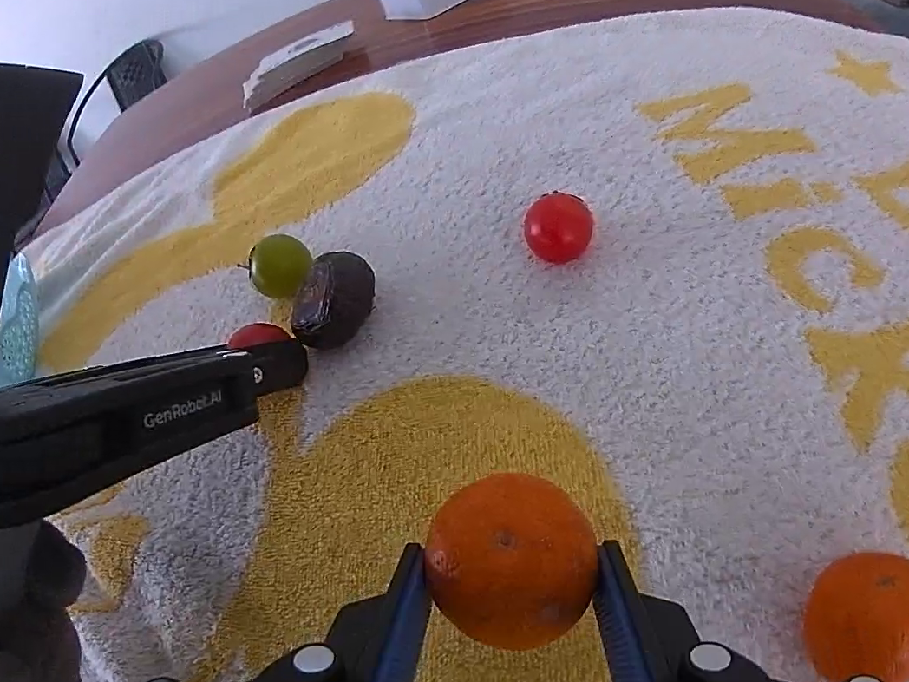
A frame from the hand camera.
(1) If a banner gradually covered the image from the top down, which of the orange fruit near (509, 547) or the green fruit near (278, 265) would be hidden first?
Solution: the green fruit
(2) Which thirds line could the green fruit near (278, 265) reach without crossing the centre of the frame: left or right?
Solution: left
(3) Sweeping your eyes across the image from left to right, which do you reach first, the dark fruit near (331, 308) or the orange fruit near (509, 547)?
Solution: the dark fruit
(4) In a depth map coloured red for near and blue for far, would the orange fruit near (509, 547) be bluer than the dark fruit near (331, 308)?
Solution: no
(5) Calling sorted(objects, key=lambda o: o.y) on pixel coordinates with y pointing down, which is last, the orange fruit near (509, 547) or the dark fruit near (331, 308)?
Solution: the orange fruit
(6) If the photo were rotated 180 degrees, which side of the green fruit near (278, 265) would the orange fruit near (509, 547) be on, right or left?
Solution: left
